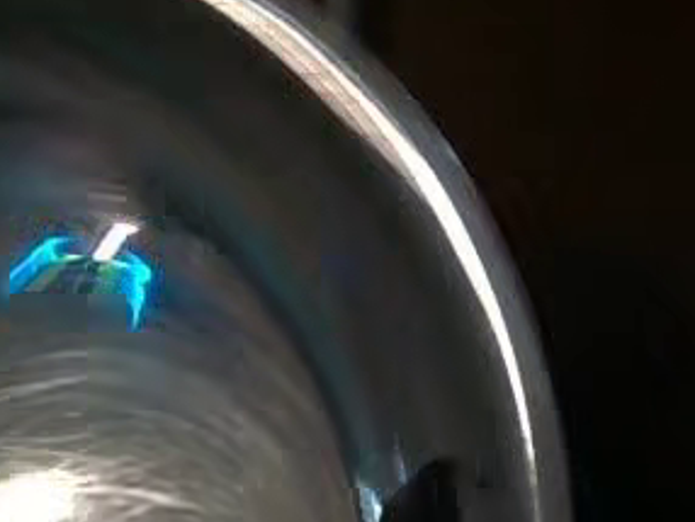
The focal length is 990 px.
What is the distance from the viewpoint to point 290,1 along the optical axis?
11.4cm

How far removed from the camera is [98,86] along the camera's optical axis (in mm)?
141

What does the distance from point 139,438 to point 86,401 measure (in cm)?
1.1

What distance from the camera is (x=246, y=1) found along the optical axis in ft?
0.373

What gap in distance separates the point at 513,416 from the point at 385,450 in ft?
0.113

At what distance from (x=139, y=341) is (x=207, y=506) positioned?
2.7cm

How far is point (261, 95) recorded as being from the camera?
120 mm

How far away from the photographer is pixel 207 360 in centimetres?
13.8

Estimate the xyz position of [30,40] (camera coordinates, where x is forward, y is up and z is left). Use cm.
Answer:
(14.0, 3.0, 4.3)

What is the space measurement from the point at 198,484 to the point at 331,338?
1.13 inches

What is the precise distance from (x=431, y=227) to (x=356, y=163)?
16 mm

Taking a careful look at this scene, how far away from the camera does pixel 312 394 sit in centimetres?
12.8

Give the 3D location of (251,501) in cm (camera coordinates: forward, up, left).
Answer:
(12.9, -3.2, 1.3)

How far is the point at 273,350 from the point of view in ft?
0.437

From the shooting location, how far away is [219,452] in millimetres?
133

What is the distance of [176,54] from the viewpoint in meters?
0.128

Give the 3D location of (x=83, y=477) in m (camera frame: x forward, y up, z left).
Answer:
(0.140, -0.031, 0.038)
